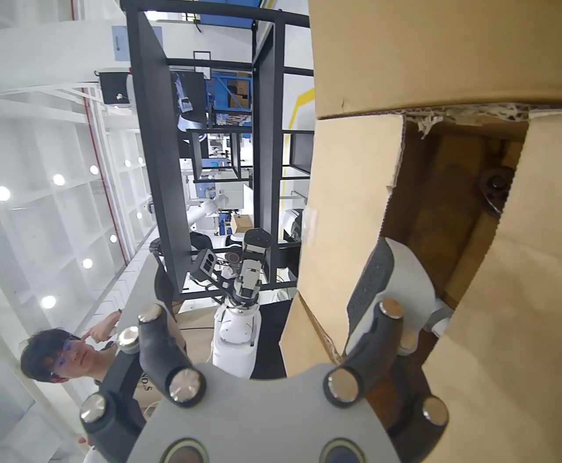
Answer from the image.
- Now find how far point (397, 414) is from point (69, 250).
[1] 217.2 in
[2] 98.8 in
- 1
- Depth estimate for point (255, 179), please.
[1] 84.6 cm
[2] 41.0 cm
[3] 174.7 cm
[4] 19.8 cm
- 1
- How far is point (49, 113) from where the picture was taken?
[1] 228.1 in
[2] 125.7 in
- 2
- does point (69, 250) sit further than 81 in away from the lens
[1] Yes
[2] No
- 1
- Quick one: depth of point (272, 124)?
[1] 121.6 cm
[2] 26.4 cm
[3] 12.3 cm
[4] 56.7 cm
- 4
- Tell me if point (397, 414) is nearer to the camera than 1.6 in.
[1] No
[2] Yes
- 1
